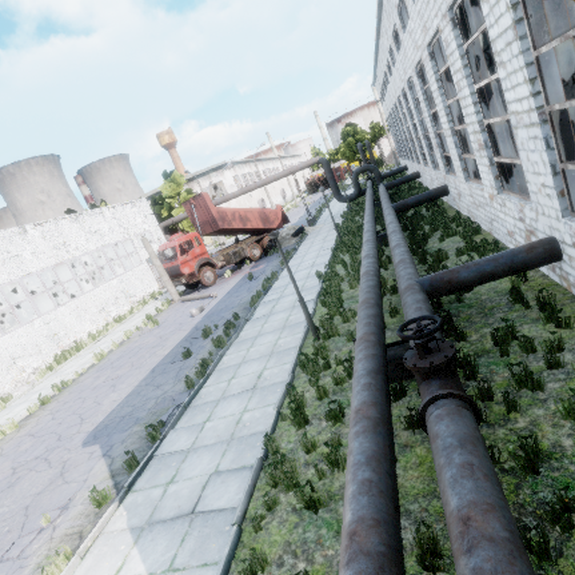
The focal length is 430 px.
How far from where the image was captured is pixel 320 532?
228 inches

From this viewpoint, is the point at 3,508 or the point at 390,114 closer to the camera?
the point at 3,508

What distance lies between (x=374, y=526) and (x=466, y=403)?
207 cm

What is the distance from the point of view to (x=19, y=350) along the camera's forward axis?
22.9 meters

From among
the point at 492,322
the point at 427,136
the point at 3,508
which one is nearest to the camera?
the point at 492,322

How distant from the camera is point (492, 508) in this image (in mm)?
3664

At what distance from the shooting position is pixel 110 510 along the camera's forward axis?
808 centimetres

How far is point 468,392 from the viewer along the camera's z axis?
734 cm

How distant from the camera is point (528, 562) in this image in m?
3.29

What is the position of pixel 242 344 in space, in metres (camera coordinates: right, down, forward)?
(-1.55, 1.97, 14.63)

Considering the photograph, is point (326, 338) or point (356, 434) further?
point (326, 338)

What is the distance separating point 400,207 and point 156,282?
2301 cm

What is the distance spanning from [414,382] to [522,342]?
2.09 m

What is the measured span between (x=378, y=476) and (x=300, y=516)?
87.8 inches

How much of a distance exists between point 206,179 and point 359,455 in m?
60.3

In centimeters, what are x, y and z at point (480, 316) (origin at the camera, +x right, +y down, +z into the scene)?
(444, 68, 974)

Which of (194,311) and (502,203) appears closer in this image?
(502,203)

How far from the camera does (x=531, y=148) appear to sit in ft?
28.4

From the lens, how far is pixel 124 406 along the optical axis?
13.5 m

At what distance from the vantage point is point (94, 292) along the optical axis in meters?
29.6

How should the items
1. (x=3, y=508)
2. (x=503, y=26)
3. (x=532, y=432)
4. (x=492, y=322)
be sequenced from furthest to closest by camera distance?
(x=3, y=508) > (x=492, y=322) > (x=503, y=26) > (x=532, y=432)

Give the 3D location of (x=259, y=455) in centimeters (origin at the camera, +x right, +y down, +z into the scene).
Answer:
(-53, 318, 806)

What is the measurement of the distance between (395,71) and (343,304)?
20.0m
